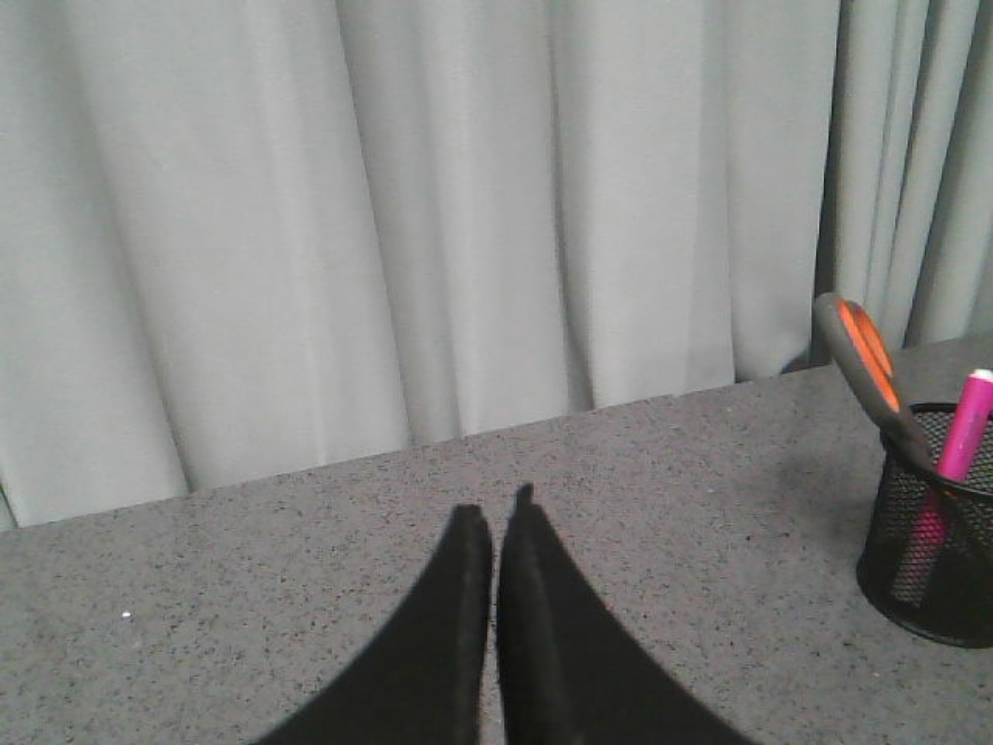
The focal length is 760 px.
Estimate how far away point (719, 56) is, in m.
0.518
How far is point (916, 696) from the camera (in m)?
0.368
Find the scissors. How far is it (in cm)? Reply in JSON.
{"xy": [854, 337], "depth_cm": 37.4}
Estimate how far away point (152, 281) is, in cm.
50.4
